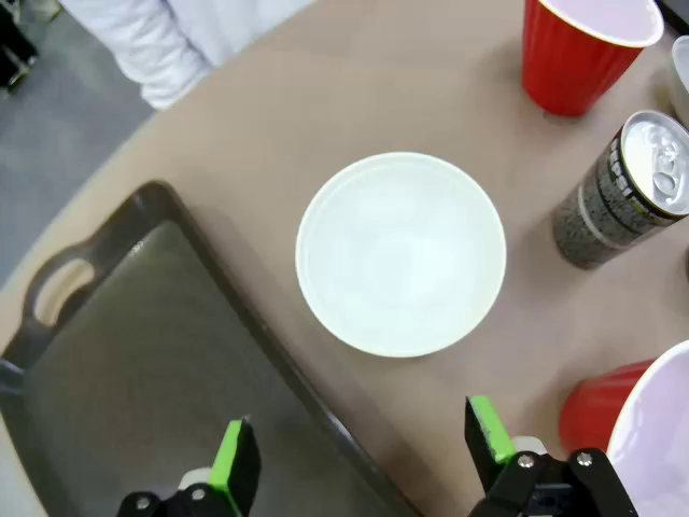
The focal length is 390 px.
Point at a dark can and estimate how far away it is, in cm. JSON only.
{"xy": [632, 194], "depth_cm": 13.5}
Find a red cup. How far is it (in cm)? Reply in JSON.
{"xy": [573, 61], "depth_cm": 18.6}
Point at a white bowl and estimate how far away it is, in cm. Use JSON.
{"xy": [401, 239], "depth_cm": 20.4}
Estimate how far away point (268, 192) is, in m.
0.27
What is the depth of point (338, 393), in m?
0.24
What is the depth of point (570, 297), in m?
0.22
